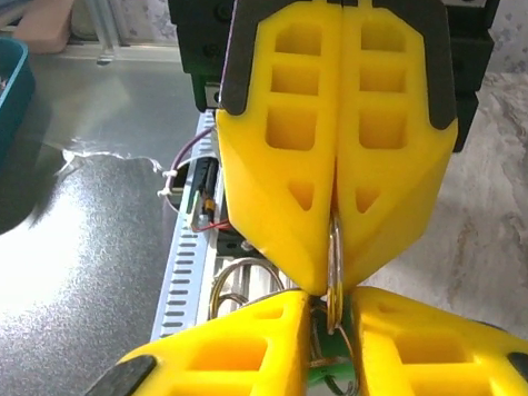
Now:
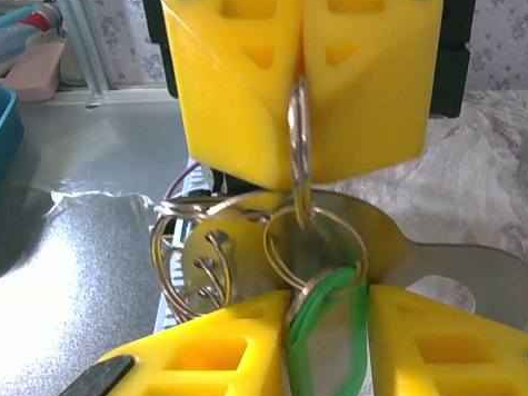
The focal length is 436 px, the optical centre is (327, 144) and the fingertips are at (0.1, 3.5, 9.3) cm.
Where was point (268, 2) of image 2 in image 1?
[304, 118]
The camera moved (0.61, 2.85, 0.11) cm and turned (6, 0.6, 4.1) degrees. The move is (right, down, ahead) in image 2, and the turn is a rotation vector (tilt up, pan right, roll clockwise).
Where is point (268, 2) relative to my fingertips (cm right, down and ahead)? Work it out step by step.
Same point in image 1: (304, 118)
Lens distortion: small
With the camera's turn undone = (304, 118) rotated by (-6, -0.6, -4.1) degrees = (299, 166)
Shift in y = 166 − 2 = 164 px
Pixels from centre = 166 − 144 = 22 px
Depth = (focal length × move down − pixels from centre × move ahead) ÷ shift = (436 × 2.85 − 22 × 0.11) ÷ 164 = (1242.6 − 2.42) ÷ 164 = 1240.18 ÷ 164 = 7.6 cm
Right of the camera = (x − centre x) × depth ÷ focal length = (268 − 327) × 7.6 ÷ 436 = -1.0 cm
Down from the camera = (y − centre y) × depth ÷ focal length = (2 − 144) × 7.6 ÷ 436 = -2.5 cm
Offset = (right, down, depth) − fingertips = (-1.0, -2.5, 7.6) − (0.1, 3.5, 9.3) = (-1.1, -6.0, -1.7) cm
Would the fingertips close on that exact spot? no
